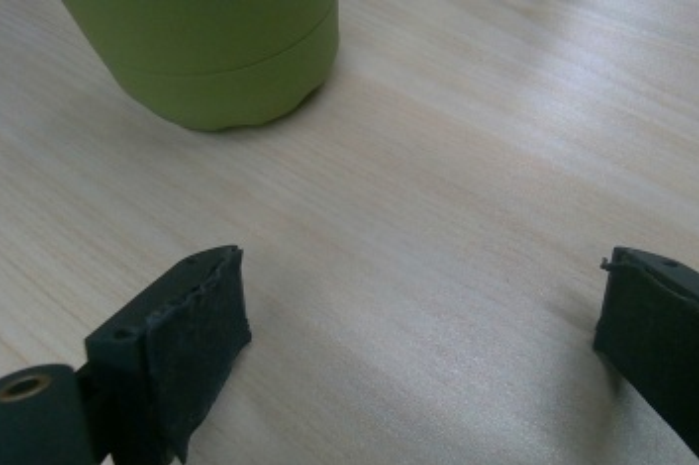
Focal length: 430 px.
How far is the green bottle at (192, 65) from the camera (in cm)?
11.4
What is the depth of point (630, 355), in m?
0.080
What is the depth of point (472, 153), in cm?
12.9
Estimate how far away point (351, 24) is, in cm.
15.6
